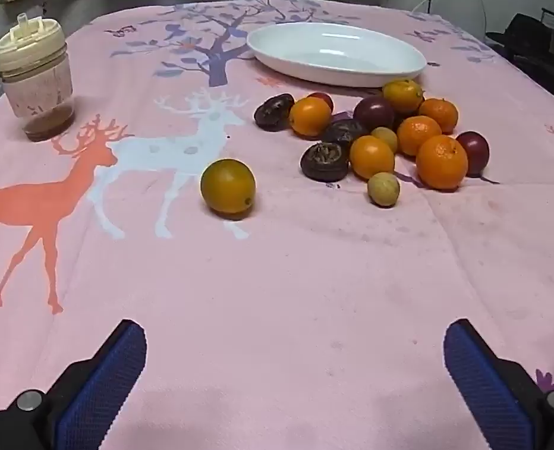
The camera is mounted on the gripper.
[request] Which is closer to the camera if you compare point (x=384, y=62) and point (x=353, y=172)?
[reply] point (x=353, y=172)
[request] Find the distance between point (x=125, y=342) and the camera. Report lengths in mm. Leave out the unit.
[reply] 97
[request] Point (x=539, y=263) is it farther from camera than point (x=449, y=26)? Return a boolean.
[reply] False
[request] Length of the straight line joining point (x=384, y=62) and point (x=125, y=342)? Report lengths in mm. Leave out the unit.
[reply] 531
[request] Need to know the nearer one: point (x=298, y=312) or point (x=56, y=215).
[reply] point (x=298, y=312)
